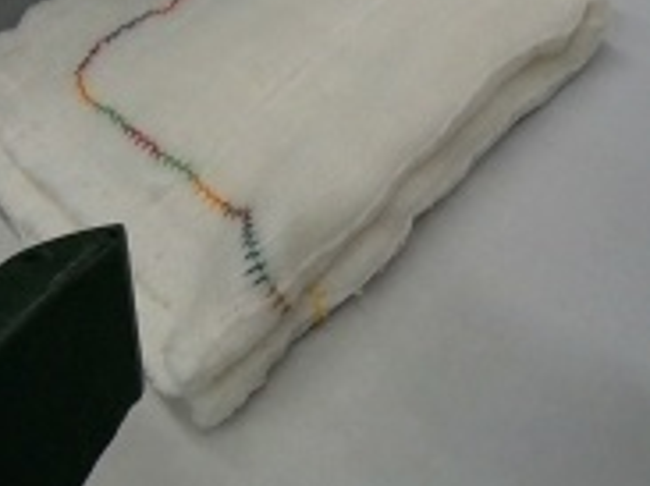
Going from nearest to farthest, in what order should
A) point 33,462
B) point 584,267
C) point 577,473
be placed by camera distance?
1. point 33,462
2. point 577,473
3. point 584,267

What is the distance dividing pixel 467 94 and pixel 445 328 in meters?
0.05

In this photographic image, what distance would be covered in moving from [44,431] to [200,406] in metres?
0.08

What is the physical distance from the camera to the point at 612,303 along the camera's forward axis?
0.486 ft

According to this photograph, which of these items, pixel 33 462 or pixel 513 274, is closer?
pixel 33 462

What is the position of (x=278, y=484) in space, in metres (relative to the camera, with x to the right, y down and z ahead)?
(-0.008, 0.045, 0.149)

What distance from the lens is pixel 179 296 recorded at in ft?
0.55

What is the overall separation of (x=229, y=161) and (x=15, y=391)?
0.11 meters

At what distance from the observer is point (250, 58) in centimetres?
19.9

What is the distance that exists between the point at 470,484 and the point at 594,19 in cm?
11.5

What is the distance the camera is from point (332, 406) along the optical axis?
0.506 feet

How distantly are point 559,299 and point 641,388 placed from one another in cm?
2.4

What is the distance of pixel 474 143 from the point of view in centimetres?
17.0

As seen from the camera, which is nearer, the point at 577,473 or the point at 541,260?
the point at 577,473

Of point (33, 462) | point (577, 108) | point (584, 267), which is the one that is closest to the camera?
point (33, 462)

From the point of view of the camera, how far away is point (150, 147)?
0.648ft

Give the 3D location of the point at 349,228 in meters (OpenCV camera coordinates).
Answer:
(0.006, -0.003, 0.163)

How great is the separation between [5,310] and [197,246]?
0.10 m

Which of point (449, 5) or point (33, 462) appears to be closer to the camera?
point (33, 462)

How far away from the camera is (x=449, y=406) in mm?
147

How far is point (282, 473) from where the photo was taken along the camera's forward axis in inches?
5.90

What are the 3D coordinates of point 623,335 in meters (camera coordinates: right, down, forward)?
(0.058, 0.018, 0.144)

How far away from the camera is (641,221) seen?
157mm
